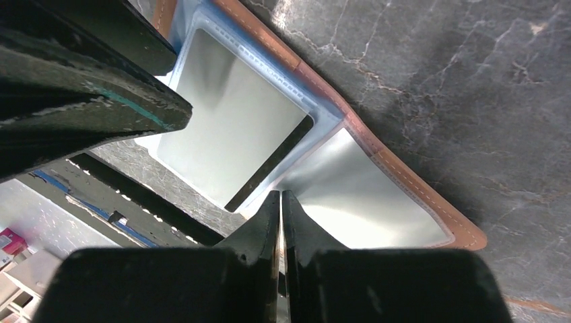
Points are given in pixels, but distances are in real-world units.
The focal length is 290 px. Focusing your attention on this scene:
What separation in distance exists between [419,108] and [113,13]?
0.103 metres

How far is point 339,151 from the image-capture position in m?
0.117

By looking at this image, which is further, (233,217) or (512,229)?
(233,217)

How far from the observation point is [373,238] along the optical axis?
140 millimetres

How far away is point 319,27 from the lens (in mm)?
95

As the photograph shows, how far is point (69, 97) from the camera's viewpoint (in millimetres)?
77

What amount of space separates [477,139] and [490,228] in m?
0.043

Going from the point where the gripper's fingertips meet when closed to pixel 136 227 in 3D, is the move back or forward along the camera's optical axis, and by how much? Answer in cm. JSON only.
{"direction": "forward", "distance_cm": 12.8}

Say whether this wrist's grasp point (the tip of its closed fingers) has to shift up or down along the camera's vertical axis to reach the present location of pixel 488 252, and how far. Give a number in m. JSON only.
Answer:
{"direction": "down", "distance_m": 0.021}

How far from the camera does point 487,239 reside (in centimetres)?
11.9

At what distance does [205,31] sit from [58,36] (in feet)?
0.175

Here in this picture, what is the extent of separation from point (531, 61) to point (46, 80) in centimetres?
12.4

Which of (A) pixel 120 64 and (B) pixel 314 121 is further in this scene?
(B) pixel 314 121

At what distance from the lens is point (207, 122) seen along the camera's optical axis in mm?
133

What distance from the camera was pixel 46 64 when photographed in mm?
63

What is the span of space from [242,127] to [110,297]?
10.0 cm

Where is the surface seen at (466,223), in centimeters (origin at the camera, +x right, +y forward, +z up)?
(7.3, 11.6, -2.4)

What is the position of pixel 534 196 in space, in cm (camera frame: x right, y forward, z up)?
(8.7, 10.0, -1.2)

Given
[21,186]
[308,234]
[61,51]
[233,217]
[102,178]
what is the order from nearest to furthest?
[61,51], [308,234], [233,217], [102,178], [21,186]

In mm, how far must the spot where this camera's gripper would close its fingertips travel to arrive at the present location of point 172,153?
64

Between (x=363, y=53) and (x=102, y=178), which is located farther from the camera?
(x=102, y=178)

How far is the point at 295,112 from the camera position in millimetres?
110

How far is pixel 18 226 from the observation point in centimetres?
51.3

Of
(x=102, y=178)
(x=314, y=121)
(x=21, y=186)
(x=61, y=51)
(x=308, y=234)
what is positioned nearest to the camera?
(x=61, y=51)

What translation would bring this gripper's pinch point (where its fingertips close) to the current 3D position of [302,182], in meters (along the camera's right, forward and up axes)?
(0.010, -0.013, 0.008)

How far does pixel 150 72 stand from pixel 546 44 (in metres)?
0.129

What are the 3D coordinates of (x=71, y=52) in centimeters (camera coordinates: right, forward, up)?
(-4.6, 6.3, 2.4)
